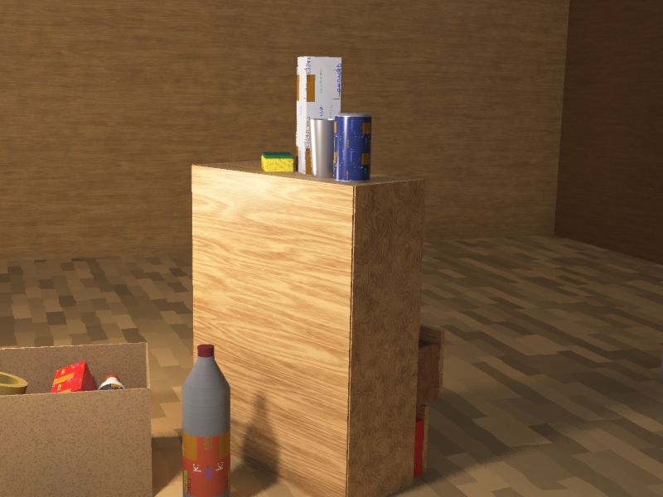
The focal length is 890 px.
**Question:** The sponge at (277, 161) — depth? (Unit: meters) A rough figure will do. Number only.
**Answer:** 1.7

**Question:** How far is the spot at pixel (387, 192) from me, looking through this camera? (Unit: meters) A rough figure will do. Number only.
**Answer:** 1.6

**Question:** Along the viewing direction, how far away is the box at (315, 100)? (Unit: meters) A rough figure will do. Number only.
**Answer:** 1.7

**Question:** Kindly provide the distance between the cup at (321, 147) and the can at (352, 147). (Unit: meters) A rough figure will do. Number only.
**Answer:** 0.1

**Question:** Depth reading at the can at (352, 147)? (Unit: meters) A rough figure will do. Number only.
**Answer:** 1.6

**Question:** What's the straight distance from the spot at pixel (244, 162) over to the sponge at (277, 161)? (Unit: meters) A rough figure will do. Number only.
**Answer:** 0.2

